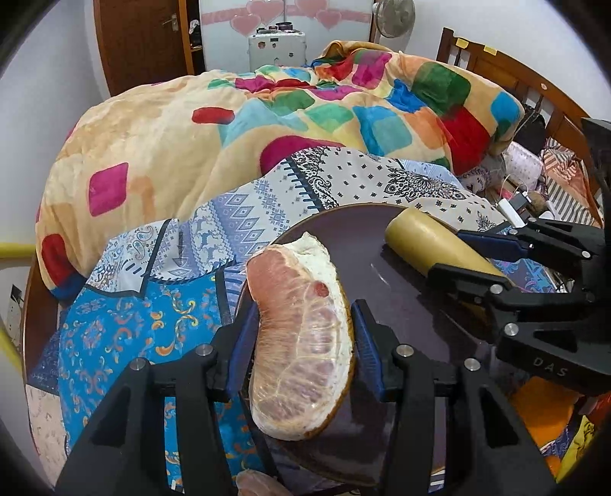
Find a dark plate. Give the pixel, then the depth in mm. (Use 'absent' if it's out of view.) (x=379, y=237), 171 mm
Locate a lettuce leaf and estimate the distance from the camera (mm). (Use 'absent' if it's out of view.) absent
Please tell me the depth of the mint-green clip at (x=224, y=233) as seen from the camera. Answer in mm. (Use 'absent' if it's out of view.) absent
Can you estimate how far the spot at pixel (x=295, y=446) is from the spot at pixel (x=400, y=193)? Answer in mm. That's roughly 265 mm.
